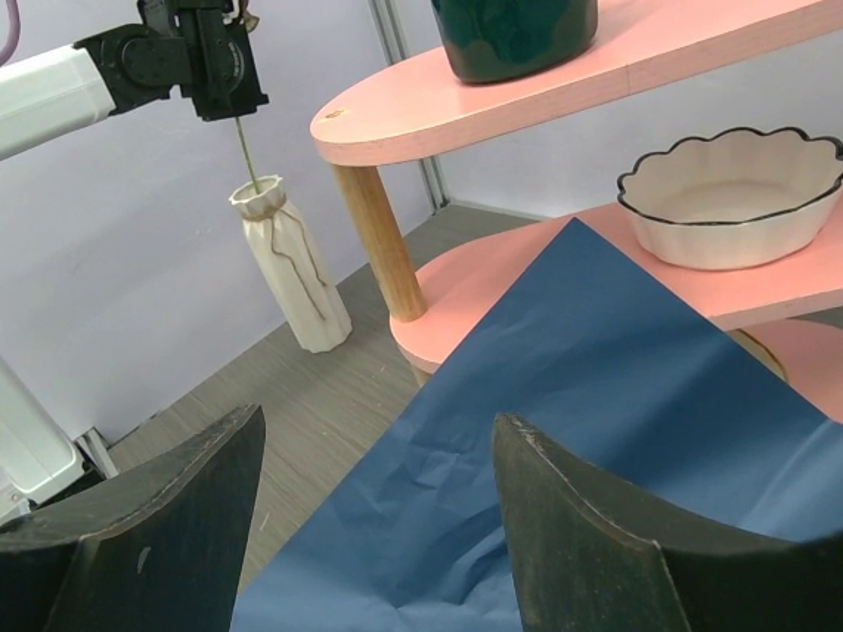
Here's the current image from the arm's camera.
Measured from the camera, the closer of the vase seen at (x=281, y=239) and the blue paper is the blue paper.
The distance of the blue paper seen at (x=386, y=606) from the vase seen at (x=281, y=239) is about 439 mm.
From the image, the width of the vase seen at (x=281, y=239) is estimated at 74 mm.
